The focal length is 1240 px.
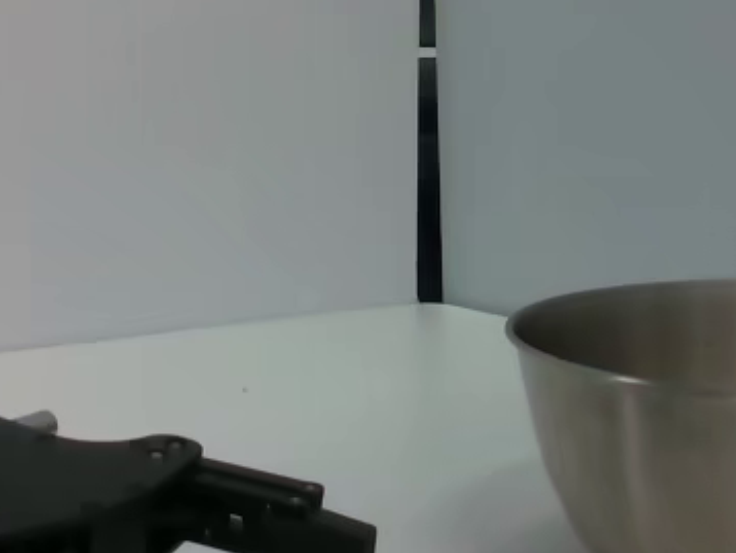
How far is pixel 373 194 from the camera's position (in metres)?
1.041

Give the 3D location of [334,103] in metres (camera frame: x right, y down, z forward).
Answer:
(-0.027, -0.140, 1.007)

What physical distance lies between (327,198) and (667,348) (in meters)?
0.530

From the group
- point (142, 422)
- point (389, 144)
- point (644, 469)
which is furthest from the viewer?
point (389, 144)

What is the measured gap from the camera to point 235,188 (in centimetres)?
97.1

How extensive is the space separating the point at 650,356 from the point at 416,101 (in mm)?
570

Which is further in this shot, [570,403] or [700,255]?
[700,255]

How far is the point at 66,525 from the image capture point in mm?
303

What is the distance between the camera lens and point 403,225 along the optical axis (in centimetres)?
106.3

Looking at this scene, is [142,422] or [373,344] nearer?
[142,422]

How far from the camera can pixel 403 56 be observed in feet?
3.396

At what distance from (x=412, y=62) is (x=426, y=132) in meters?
0.064

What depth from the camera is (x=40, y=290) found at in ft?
2.965

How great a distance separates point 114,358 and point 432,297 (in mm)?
325

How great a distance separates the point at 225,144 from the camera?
96.0 cm

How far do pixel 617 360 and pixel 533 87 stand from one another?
459 mm

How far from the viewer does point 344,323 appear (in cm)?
98.6

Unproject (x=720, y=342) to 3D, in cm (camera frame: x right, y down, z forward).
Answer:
(14.9, 2.8, 52.2)

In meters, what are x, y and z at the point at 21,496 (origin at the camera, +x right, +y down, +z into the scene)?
(-0.084, 0.054, 0.313)

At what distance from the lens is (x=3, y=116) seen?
2.856 ft

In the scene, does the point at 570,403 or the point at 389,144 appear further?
the point at 389,144

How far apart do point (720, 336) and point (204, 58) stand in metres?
0.534

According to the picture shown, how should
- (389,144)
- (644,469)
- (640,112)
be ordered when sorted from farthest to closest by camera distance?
1. (389,144)
2. (640,112)
3. (644,469)
